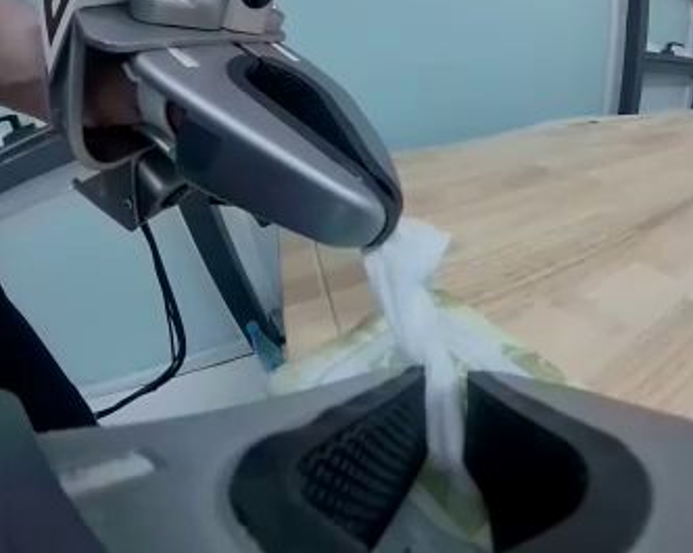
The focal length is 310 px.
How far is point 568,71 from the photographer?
85.0 centimetres

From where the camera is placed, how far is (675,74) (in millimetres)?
890

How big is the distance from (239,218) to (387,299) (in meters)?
0.895

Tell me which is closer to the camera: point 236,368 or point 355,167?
point 355,167

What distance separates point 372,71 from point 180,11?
84.8 centimetres

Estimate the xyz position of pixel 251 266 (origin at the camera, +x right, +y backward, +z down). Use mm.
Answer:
(-300, -1029, -28)

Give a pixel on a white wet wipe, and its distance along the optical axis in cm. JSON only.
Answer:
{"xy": [416, 286], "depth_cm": 12.7}

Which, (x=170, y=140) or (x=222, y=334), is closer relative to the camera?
(x=170, y=140)

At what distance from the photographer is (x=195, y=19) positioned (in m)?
0.102

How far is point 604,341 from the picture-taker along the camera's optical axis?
0.535ft

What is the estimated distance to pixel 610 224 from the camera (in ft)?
0.818

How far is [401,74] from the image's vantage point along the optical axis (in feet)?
2.621

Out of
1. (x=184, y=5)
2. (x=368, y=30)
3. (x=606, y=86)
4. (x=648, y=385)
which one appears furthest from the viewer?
(x=606, y=86)

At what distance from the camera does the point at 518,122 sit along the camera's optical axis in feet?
3.109

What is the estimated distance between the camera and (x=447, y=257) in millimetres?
275

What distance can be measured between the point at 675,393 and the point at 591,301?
90 millimetres

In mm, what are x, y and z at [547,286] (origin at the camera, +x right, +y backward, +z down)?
(155, -215, 13)

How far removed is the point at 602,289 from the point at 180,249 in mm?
1027
